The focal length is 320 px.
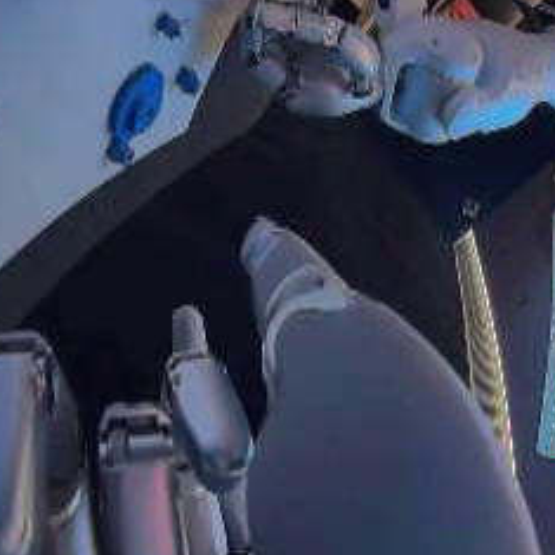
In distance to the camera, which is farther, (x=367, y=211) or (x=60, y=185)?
(x=367, y=211)

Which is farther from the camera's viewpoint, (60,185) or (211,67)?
(211,67)

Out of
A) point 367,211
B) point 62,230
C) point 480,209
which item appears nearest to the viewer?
point 62,230

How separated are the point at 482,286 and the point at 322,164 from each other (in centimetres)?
130.1

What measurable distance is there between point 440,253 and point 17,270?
7.938 ft

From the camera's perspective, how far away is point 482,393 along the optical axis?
4.773 feet

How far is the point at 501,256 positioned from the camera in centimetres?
199.5

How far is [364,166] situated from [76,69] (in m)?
2.01

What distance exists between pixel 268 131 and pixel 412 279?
97.6 cm

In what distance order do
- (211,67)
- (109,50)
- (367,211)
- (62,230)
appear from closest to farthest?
(109,50), (62,230), (211,67), (367,211)

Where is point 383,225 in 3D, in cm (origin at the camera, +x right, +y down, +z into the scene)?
(59.6, -25.1, 177.2)

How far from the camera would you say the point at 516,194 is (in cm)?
224.8

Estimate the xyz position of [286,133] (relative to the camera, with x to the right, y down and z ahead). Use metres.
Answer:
(0.047, -0.597, 1.619)

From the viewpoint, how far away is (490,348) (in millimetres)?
1601

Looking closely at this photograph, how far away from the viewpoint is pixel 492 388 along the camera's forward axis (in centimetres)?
142.5

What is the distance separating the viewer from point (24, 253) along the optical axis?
23.9cm

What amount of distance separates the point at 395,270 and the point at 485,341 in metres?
0.70

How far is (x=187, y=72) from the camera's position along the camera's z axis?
1.040 ft

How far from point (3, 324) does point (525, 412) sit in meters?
1.82

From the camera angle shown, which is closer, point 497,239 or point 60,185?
point 60,185

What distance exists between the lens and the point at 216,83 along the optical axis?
432 mm

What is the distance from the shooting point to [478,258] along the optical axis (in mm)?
2176

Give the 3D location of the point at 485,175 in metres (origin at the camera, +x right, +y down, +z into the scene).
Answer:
(1.705, -0.762, 2.349)
